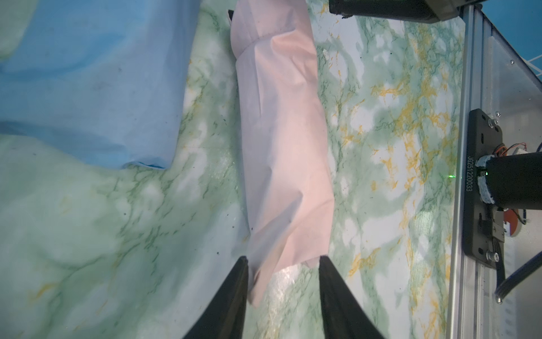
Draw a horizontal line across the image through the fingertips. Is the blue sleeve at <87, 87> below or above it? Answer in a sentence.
The blue sleeve at <87, 87> appears above the fingertips in the image.

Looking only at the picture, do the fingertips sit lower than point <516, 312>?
No.

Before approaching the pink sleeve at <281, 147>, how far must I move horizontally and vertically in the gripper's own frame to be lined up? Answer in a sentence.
In the gripper's frame, pointing the fingers straight at the pink sleeve at <281, 147> calls for a shift of 0.1 centimeters right and 4.7 centimeters up.

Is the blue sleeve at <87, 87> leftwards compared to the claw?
Yes.

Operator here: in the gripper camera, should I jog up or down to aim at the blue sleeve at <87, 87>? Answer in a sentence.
To point right at the blue sleeve at <87, 87>, the image-frame shift for the gripper is up.

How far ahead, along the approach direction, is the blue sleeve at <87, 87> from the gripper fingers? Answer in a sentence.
The along-axis distance from the fingertips to the blue sleeve at <87, 87> works out to 1.9 centimeters.

